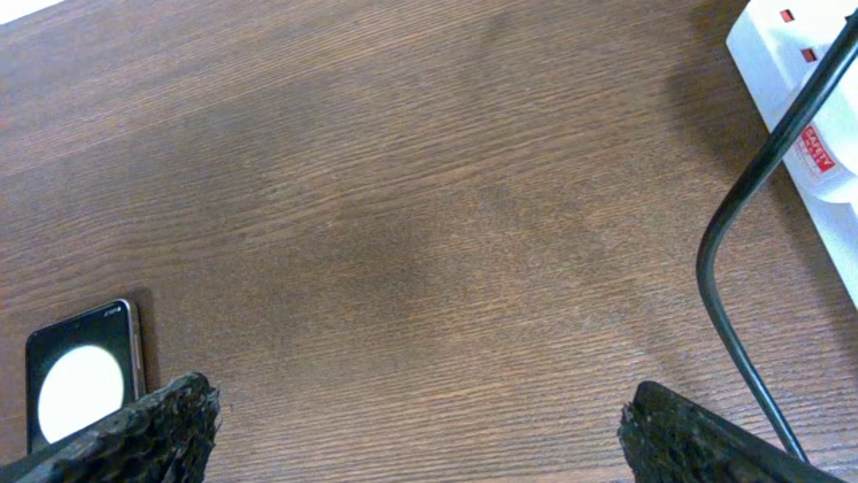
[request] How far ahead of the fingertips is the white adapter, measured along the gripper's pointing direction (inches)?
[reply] 5.6
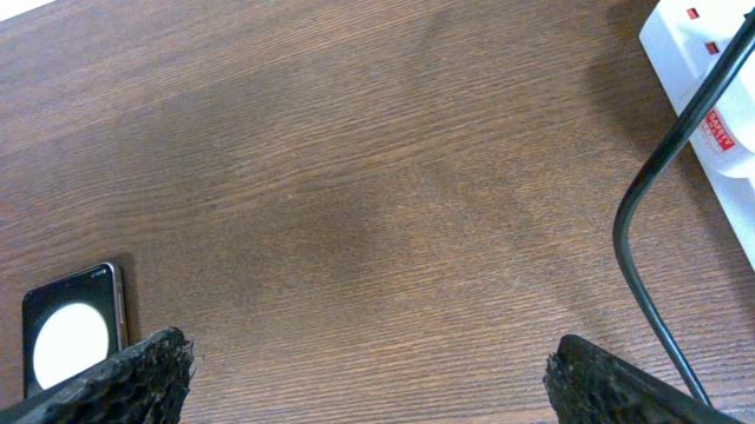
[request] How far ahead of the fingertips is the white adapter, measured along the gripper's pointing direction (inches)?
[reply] 5.6
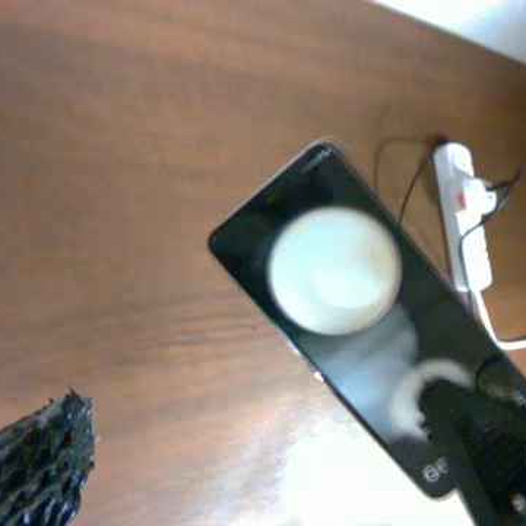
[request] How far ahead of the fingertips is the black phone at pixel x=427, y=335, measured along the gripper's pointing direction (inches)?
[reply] 4.0
